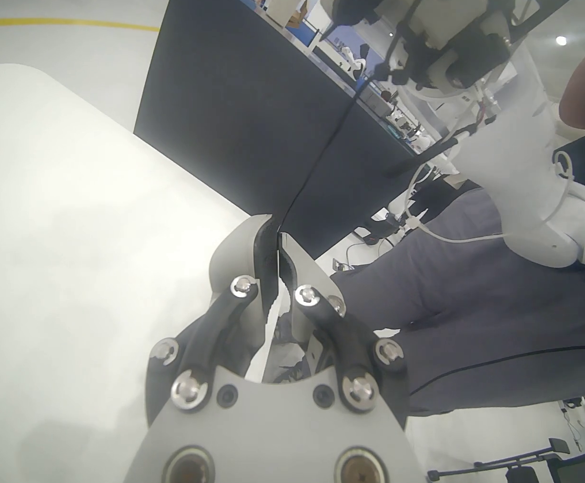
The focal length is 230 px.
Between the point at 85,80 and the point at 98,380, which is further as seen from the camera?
the point at 85,80

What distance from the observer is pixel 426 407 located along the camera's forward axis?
1.661ft

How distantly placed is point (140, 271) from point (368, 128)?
0.57 metres

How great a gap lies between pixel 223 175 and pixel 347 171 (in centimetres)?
37.8

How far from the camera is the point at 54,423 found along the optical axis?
156mm

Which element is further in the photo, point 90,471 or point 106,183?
point 106,183

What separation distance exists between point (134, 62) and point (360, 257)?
272.6cm

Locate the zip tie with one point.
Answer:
[327,143]

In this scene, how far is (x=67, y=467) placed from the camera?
14.6 centimetres

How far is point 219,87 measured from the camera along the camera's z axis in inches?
21.67

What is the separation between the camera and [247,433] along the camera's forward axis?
0.172ft

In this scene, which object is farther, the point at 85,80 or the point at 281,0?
the point at 85,80

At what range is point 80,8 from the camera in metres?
1.76

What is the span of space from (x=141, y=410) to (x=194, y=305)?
0.12 m

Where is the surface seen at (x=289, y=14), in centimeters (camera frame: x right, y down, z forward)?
(-0.6, -69.7, 65.1)

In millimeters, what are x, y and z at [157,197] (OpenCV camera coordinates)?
(-213, -69, 344)

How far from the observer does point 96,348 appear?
20.2 centimetres

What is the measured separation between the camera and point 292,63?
19.73 inches
